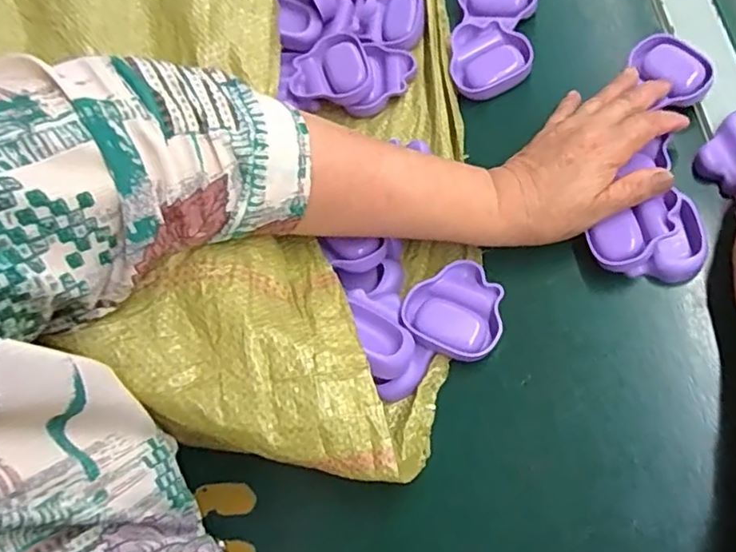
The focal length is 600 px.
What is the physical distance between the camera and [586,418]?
0.349 metres

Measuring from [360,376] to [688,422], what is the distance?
195 millimetres

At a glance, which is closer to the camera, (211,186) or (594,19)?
(211,186)

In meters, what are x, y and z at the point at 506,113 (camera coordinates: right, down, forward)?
(0.106, -0.123, 0.453)

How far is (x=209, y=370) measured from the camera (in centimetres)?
33.7

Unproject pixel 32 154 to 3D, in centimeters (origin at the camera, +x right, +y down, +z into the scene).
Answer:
(-14.0, -5.1, 28.4)

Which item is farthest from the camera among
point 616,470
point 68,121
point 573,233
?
point 573,233

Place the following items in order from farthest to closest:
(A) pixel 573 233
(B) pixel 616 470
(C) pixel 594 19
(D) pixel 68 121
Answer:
(C) pixel 594 19 → (A) pixel 573 233 → (B) pixel 616 470 → (D) pixel 68 121

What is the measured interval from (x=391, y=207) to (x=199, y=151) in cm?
10.7

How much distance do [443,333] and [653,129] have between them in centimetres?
18.9

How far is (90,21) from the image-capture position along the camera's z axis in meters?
0.431

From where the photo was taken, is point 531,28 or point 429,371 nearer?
point 429,371

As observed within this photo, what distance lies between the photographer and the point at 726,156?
37.7cm

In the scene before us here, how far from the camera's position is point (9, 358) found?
9.29 inches

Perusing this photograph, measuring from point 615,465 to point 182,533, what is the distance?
9.45 inches

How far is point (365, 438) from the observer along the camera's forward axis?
0.322 metres

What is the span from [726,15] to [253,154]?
0.379 meters

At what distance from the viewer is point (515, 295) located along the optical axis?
39.3 centimetres

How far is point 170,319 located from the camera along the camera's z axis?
35.3 cm

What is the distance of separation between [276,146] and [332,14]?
0.218 m

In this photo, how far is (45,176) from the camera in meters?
0.283

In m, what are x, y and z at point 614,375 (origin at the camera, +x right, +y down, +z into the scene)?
(0.152, 0.061, 0.353)

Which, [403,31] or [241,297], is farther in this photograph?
[403,31]
